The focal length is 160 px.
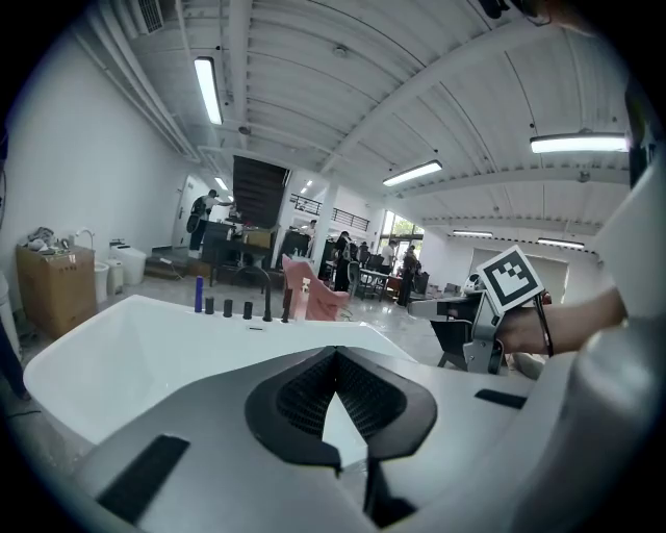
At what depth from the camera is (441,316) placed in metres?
0.189

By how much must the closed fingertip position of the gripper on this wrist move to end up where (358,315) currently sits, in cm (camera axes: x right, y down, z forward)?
(45.7, 84.4, 274.1)

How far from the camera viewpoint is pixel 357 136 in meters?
1.884

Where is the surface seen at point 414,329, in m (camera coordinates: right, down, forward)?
(1.516, 1.151, 2.648)

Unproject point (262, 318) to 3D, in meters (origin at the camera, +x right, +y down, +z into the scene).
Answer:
(-0.380, 0.269, 0.783)

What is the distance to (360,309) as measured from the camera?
3191 mm

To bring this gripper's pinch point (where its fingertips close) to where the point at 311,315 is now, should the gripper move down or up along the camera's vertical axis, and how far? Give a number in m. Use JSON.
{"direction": "down", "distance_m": 0.441}

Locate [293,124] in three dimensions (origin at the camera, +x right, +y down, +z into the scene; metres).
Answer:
(-0.641, -2.331, 1.986)

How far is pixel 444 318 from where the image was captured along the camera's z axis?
18.6 cm

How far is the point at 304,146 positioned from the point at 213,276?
3.095 metres

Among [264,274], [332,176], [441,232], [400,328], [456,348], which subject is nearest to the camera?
[456,348]

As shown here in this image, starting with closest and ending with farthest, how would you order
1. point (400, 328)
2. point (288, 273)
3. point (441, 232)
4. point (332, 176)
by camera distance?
point (288, 273) → point (400, 328) → point (332, 176) → point (441, 232)

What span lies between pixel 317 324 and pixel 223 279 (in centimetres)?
279.2

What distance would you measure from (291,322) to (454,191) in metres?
3.798

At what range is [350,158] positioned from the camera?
2.693 m

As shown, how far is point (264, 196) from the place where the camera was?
3766mm

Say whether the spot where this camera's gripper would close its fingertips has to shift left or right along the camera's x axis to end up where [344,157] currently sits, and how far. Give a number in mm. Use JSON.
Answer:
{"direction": "right", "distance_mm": 199}

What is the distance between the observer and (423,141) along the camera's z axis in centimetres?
170.3

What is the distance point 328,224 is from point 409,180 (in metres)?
2.017

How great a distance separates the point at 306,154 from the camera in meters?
2.862

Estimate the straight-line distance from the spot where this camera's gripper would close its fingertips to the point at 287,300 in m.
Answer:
0.762

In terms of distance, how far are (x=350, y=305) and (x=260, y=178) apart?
3.720m

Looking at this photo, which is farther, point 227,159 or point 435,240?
point 435,240

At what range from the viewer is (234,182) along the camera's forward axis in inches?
129.85

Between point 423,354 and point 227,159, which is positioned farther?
point 227,159

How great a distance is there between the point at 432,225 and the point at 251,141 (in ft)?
17.395

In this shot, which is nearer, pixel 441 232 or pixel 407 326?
pixel 407 326
